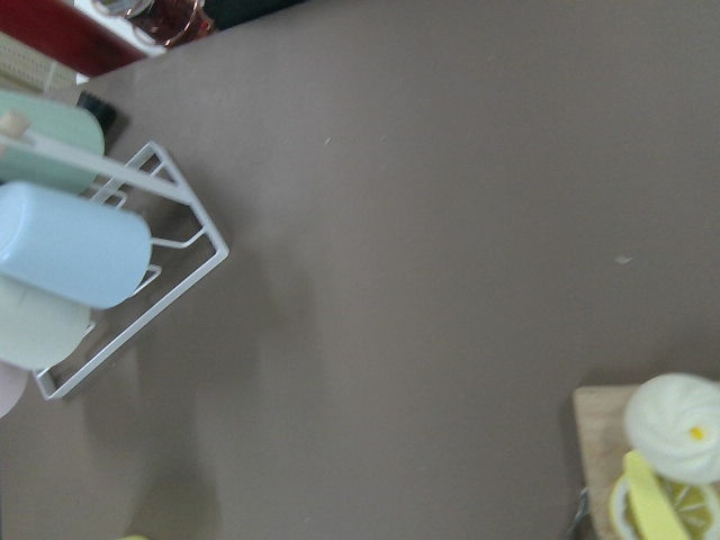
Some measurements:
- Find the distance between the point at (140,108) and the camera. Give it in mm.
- That's 449 mm.
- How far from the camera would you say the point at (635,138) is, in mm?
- 343 mm, roughly.
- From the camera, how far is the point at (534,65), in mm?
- 362 mm.
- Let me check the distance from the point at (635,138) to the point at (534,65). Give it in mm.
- Roughly 84 mm.
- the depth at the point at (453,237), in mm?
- 369 mm, roughly.
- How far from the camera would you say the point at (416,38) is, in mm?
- Close to 387 mm.
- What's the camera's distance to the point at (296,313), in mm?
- That's 397 mm.
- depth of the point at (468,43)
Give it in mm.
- 376 mm or so.
